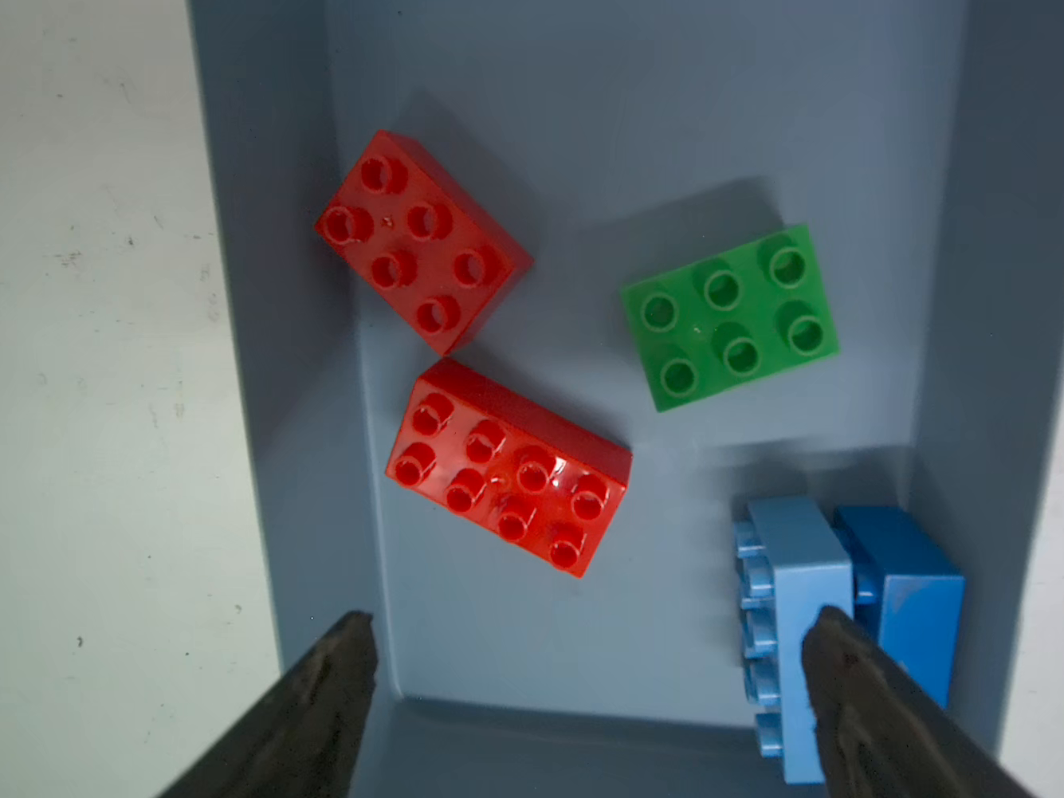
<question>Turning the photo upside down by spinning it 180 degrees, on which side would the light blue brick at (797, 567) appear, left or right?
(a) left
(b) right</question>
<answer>a</answer>
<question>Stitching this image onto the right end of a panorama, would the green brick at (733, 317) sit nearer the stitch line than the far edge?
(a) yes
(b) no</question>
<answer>b</answer>
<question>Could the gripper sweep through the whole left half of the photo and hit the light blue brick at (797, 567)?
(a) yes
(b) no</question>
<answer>b</answer>
